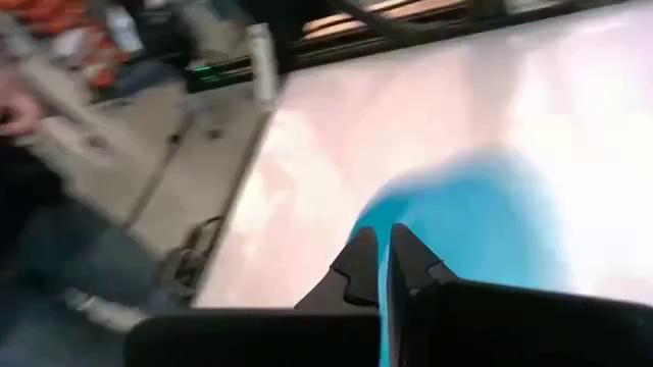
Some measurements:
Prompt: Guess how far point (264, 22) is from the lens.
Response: About 0.60 metres

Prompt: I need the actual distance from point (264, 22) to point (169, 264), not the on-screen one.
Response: About 0.45 metres

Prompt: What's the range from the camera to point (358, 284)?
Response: About 0.07 metres

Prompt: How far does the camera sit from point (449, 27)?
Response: About 0.53 metres

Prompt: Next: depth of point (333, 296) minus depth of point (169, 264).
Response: About -0.34 metres

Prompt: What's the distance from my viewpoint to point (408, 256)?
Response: About 0.08 metres

